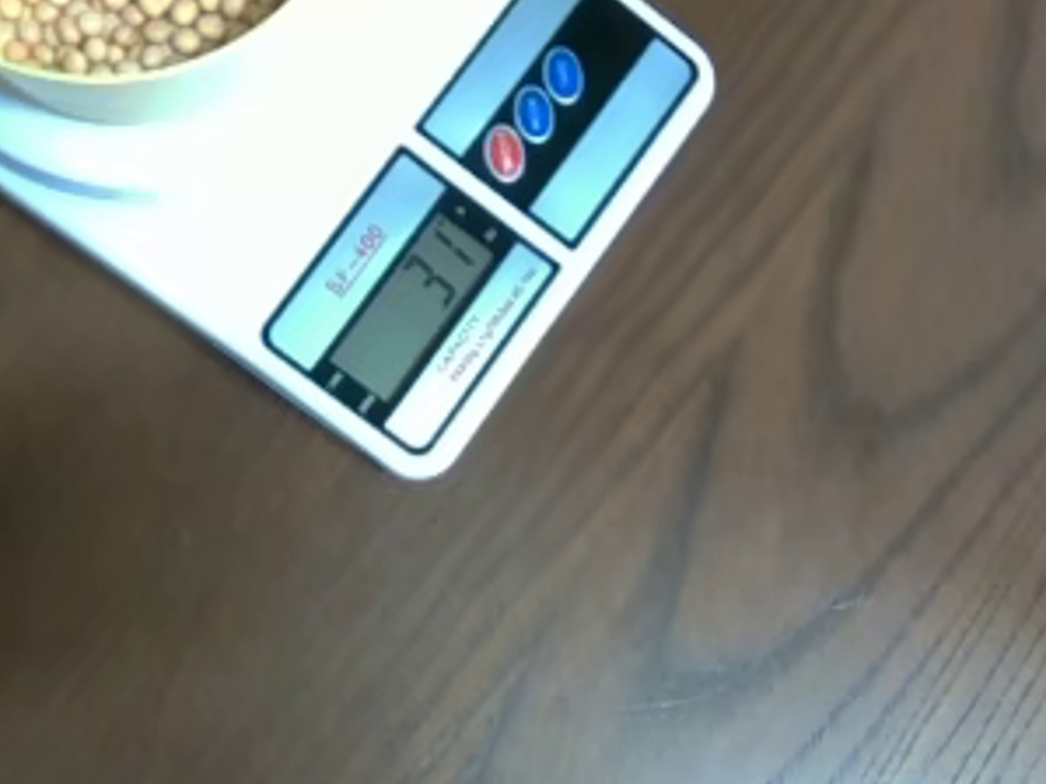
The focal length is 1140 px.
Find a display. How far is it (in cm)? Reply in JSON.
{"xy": [446, 260], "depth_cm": 31.2}
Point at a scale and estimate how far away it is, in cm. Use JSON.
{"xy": [369, 215], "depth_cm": 31.0}
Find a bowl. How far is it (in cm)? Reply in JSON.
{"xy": [190, 82], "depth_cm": 25.8}
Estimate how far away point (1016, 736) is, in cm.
32.1
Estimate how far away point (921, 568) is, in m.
0.326
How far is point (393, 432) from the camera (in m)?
0.308
